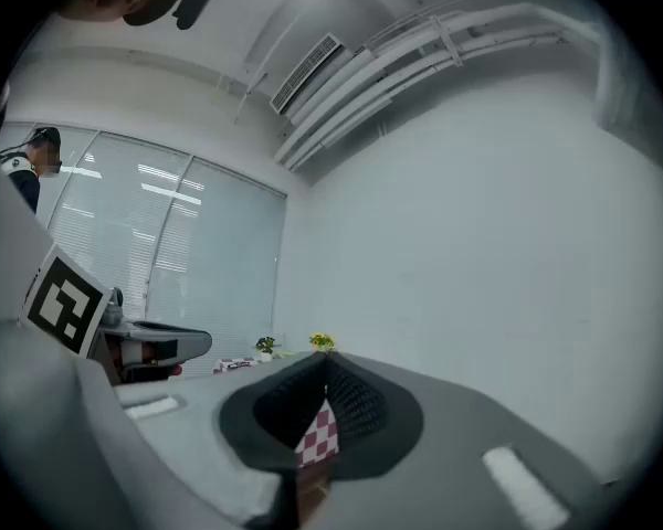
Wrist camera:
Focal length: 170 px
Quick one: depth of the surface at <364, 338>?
Roughly 3 feet
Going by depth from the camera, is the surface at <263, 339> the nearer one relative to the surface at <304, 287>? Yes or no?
Yes
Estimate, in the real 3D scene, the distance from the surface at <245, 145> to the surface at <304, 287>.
Roughly 6 feet
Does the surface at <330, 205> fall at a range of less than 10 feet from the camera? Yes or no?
Yes
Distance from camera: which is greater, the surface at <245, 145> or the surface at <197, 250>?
The surface at <245, 145>
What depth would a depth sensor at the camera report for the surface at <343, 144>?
Roughly 6 feet
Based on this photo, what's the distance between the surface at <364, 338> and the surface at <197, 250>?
Roughly 5 feet
